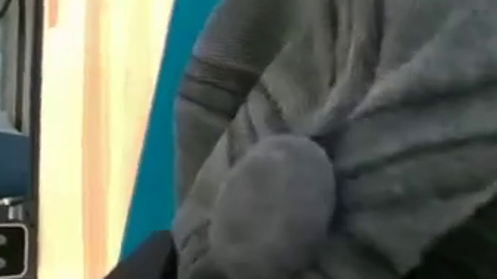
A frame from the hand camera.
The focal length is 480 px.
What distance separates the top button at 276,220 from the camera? About 2.9 in
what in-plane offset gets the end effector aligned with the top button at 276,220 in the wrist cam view Right: 0.2 in; up: 1.0 in
